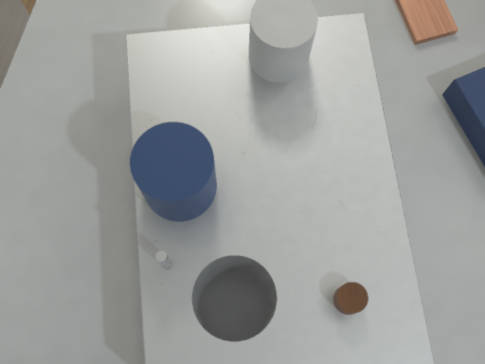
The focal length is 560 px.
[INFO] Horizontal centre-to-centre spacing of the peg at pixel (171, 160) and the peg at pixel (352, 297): 11 centimeters
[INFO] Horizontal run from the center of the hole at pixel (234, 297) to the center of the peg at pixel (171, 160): 7 centimeters
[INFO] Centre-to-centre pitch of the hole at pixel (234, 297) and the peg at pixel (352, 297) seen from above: 6 centimeters
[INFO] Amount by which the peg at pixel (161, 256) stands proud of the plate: 3 centimeters
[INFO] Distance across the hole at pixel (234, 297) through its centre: 5 centimeters
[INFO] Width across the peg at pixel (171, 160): 4 centimeters
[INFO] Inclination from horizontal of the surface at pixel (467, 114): 90°
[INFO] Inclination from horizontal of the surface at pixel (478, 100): 0°
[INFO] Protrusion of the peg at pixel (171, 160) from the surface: 4 centimeters
